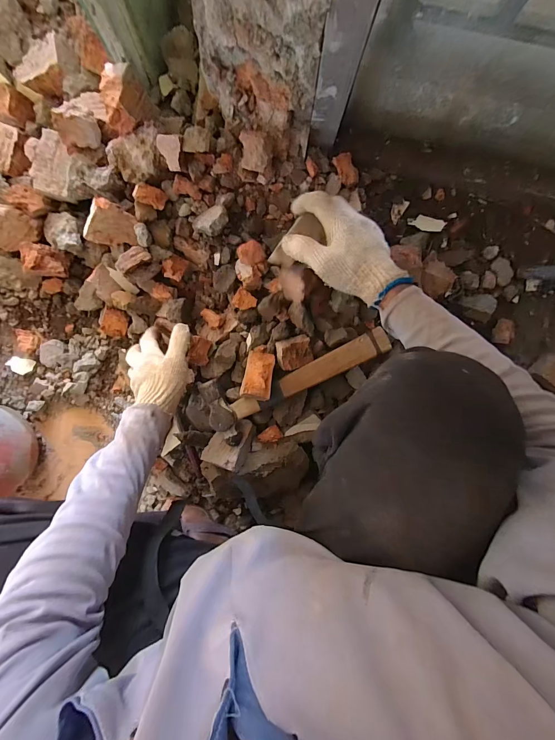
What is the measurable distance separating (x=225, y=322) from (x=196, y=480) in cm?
31.4

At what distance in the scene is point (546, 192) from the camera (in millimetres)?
499

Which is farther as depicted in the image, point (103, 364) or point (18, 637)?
point (103, 364)

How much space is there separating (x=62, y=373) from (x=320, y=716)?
601mm

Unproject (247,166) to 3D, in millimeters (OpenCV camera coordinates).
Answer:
(-42, -280, 443)

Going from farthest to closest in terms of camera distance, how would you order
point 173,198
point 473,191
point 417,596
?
1. point 473,191
2. point 173,198
3. point 417,596

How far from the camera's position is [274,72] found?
35.7cm

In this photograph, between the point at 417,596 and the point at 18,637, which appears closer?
the point at 417,596

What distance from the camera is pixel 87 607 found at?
272 millimetres

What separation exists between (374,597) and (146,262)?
1.599 ft

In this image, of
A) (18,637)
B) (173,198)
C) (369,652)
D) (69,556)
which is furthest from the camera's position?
(173,198)

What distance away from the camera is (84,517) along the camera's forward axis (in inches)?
12.19

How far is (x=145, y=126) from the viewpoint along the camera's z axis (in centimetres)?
41.9

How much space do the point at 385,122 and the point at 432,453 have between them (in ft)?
1.583

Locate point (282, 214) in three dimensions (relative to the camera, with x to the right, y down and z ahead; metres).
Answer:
(0.008, -0.237, 0.491)

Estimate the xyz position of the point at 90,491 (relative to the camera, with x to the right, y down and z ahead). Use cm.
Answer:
(-19.1, 12.4, 32.9)

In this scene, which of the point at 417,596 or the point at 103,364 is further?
the point at 103,364

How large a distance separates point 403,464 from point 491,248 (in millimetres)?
501

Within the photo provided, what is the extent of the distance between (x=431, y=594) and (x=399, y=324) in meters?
0.246

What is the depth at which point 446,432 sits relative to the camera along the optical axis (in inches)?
8.47

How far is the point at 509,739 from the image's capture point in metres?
0.132

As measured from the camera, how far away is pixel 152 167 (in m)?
0.433

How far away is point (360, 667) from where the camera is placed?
0.171 m
